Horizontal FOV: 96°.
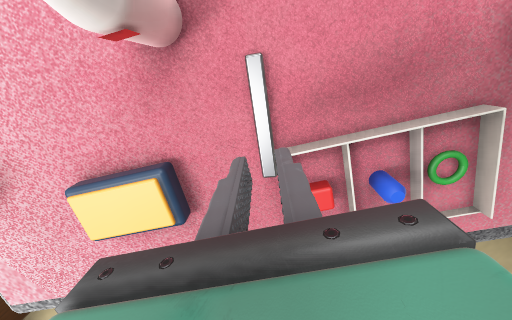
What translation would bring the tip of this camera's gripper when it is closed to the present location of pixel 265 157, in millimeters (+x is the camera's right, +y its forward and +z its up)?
(7, 124, 8)

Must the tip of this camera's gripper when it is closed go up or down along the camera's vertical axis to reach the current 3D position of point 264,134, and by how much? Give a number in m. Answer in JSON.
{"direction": "up", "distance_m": 0.038}

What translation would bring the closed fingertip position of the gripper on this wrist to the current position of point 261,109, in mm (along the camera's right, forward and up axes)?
(1, 101, 68)

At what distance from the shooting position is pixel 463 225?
0.34m

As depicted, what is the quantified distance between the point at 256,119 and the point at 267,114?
0.01 metres

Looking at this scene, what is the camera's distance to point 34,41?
27.7cm

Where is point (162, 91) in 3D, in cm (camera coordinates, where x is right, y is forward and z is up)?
(-11.9, 29.2, 8.7)

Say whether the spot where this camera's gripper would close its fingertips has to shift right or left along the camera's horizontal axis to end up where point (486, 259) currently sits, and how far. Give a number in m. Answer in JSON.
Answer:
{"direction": "right", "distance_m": 0.041}

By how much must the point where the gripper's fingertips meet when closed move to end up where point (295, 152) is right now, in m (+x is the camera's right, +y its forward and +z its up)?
(0.043, 0.101, 0.014)

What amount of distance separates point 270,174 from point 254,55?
0.15 metres

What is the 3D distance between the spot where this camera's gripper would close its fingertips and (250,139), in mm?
129

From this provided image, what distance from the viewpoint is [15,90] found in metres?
0.30

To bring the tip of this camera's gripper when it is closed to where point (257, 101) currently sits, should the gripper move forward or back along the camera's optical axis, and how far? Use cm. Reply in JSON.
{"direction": "forward", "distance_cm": 9.8}

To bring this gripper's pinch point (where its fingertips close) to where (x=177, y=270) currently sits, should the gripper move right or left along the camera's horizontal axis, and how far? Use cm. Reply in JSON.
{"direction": "left", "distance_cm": 2.8}

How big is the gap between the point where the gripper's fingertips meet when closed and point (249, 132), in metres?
0.13

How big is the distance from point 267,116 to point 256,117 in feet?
0.05

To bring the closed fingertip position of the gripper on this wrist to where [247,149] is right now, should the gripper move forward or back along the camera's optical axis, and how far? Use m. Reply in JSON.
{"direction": "forward", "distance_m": 0.130}

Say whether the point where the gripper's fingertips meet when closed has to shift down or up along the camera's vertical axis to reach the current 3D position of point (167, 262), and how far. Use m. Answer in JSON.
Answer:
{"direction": "down", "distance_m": 0.026}

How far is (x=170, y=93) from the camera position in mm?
293

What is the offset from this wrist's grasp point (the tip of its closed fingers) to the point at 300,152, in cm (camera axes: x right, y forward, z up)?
(4.9, 9.8, 1.4)
